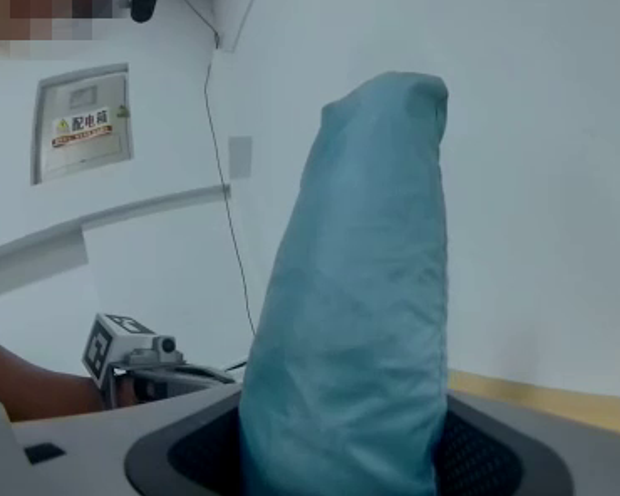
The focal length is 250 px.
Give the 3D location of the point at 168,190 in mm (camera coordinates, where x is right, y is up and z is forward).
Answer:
(-607, 248, 1028)

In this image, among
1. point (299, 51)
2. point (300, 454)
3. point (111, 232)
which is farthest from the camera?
point (111, 232)

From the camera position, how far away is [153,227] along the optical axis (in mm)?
1010

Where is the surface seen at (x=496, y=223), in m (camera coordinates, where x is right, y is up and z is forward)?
(0.292, 0.042, 0.333)

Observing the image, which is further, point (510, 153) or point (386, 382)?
point (510, 153)

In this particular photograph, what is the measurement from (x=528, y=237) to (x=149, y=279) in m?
1.213

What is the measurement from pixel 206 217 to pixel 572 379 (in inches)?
50.31

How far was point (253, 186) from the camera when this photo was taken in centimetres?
112.0

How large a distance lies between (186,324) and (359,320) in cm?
113.6

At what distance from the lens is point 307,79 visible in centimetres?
66.1

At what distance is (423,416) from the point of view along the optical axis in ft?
0.198

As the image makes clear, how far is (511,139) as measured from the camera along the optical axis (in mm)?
282

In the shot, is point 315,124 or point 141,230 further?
point 141,230

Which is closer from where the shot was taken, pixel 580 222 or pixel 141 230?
pixel 580 222

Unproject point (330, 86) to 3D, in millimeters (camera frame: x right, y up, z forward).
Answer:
(44, 412, 588)

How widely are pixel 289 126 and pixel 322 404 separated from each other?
2.806 feet

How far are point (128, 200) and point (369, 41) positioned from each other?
1026 millimetres

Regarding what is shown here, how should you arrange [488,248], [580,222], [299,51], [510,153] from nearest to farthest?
[580,222] < [510,153] < [488,248] < [299,51]

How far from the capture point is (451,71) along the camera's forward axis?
1.082ft

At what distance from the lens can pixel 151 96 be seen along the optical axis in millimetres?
1033

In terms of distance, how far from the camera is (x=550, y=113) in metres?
0.224

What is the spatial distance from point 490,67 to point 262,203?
0.935 metres

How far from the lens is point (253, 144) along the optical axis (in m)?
1.041
